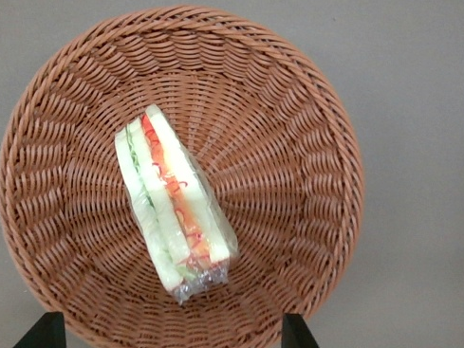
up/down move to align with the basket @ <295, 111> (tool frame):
up by 10.2 cm
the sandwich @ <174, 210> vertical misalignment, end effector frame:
up by 3.2 cm
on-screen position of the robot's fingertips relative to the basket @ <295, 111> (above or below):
below
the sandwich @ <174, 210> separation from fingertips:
9.2 cm
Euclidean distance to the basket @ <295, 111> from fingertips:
20.8 cm
